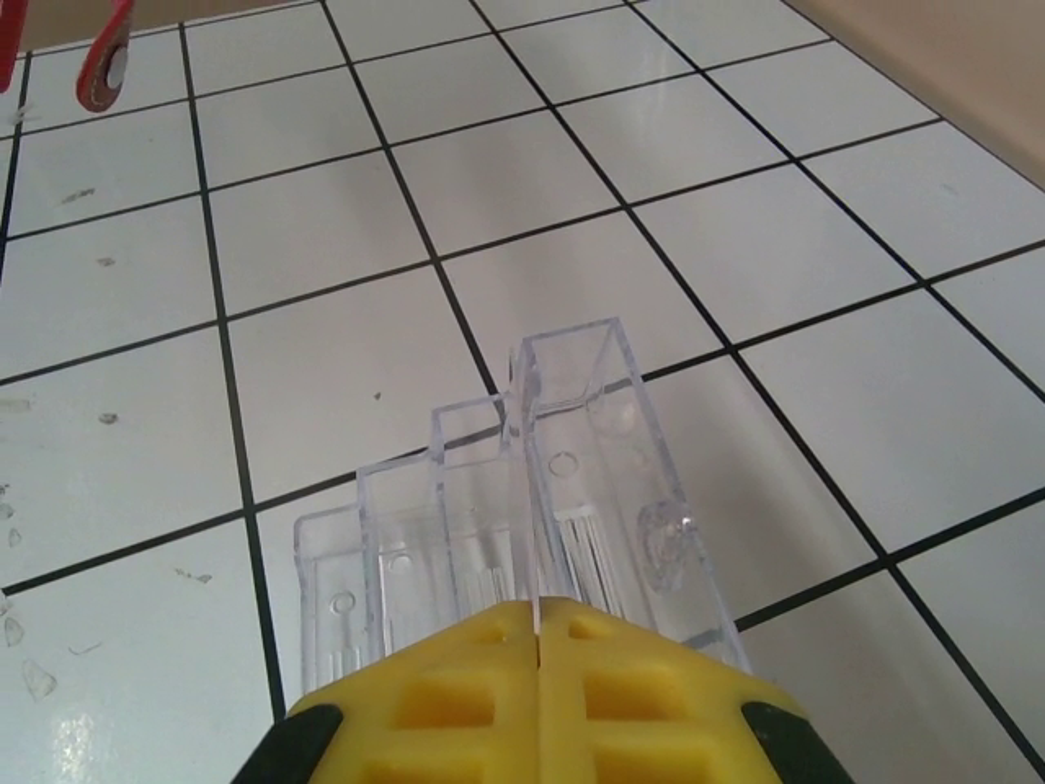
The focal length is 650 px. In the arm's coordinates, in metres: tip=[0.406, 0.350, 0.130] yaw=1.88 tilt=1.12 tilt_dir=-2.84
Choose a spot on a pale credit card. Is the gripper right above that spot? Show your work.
Pale credit card: pixel (538, 610)
Going straight down, the gripper lands at: (529, 765)
Error right in the image ≈ 0.000 m
Error up in the image ≈ 0.000 m
Image right, in the arm's axes = (cos(yaw), sin(yaw)) = (cos(1.88), sin(1.88)) = (-0.304, 0.953)
Image up, in the arm's axes = (-sin(yaw), cos(yaw)) = (-0.953, -0.304)
Move = error right × image right + error up × image up = 0.000 × (-0.304, 0.953) + 0.000 × (-0.953, -0.304) = (0.000, 0.000) m
Goal = tip + move = (0.406, 0.350) + (0.000, 0.000) = (0.406, 0.350) m
Distance to move = √(0.000² + 0.000²) = 0.000 m
Lined up (within 0.02 m)? 0.000 < 0.02, so yes
